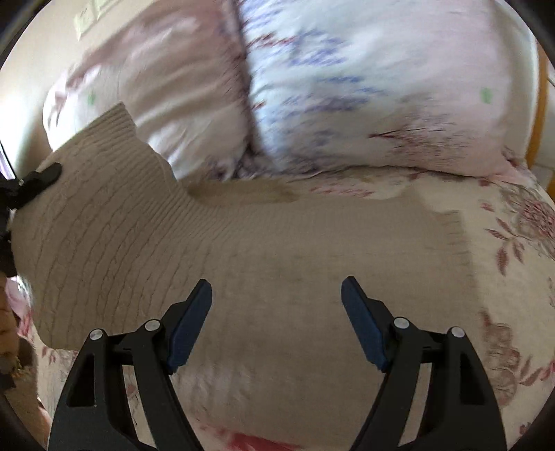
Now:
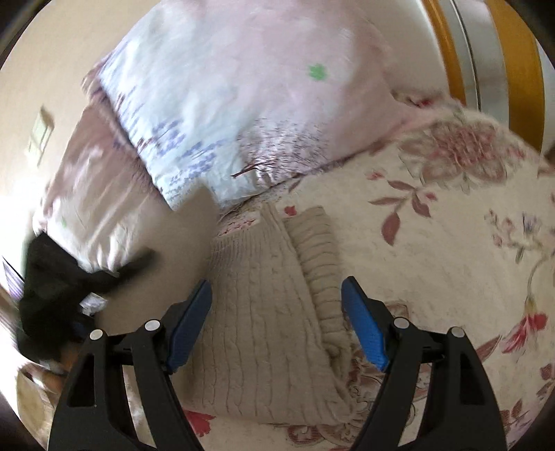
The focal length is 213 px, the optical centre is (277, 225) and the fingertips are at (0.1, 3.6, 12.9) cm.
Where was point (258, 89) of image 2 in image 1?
[442, 73]
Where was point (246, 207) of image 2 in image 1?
[352, 173]
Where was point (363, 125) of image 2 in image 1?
[490, 158]
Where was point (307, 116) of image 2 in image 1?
[464, 124]
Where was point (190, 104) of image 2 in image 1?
[368, 35]
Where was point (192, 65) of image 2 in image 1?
[389, 3]
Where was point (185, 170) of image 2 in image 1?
[316, 96]
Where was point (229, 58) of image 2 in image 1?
[429, 27]
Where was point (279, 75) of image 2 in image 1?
[462, 75]
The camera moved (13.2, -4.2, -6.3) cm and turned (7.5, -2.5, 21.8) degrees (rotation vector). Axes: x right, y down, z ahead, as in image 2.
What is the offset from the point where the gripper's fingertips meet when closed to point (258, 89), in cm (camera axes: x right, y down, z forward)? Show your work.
Same point in image 1: (442, 73)
Lens distortion: too large to triangulate
Estimated depth ~ 20.7 cm
Right of the camera ~ -2.1 cm
Down from the camera ~ -15.6 cm
Offset = (right, down, depth) - fingertips = (-2.1, -15.6, 20.7) - (0.1, 3.6, 12.9) = (-2.2, -19.2, 7.8) cm
Between the fingers? no
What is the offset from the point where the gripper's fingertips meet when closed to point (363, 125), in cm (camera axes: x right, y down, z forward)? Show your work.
Same point in image 1: (490, 158)
Lens distortion: too large to triangulate
Estimated depth ~ 23.1 cm
Right of the camera ~ 10.9 cm
Down from the camera ~ -12.6 cm
Offset = (right, down, depth) - fingertips = (10.9, -12.6, 23.1) - (0.1, 3.6, 12.9) = (10.8, -16.2, 10.2) cm
Between the fingers? no
